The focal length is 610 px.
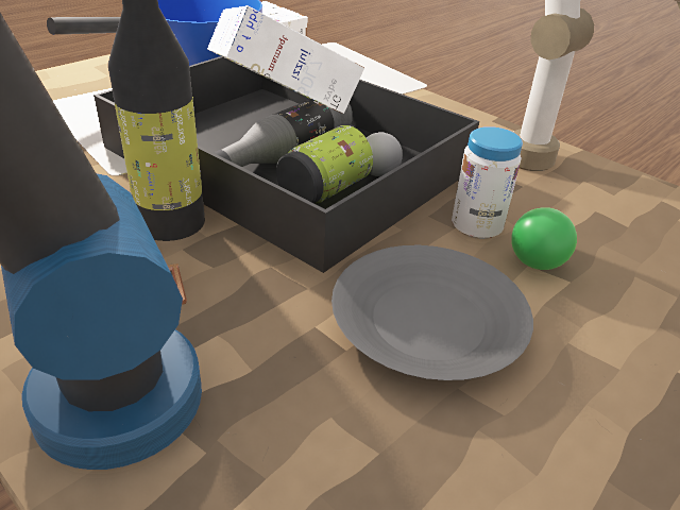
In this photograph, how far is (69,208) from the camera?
0.35 m

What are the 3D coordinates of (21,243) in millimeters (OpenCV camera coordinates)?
(-180, -6, 347)

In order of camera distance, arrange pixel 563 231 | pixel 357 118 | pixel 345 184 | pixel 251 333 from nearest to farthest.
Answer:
pixel 251 333, pixel 563 231, pixel 345 184, pixel 357 118

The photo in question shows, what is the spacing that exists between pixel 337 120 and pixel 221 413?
0.48m

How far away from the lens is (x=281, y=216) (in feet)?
2.12

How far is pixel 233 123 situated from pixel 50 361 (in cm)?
59.3

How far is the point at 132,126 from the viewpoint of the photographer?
598 millimetres

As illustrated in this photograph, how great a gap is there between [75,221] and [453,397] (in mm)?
329

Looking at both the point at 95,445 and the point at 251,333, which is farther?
the point at 251,333

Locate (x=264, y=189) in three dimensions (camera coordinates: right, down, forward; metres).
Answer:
(-0.080, -0.069, 0.645)

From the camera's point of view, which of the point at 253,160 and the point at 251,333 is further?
the point at 253,160

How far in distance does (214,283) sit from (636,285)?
1.462 feet

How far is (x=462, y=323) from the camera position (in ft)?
1.93

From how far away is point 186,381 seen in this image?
473 mm

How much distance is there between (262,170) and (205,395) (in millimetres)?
373

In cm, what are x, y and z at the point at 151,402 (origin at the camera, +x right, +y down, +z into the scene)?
(-14.0, 11.0, 45.6)

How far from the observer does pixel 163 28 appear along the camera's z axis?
567mm

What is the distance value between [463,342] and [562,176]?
0.38 m

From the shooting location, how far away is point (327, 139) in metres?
0.72

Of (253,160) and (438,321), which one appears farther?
(253,160)

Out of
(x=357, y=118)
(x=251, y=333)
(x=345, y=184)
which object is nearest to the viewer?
(x=251, y=333)

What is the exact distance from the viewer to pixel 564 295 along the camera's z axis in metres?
0.63

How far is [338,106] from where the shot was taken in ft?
2.34
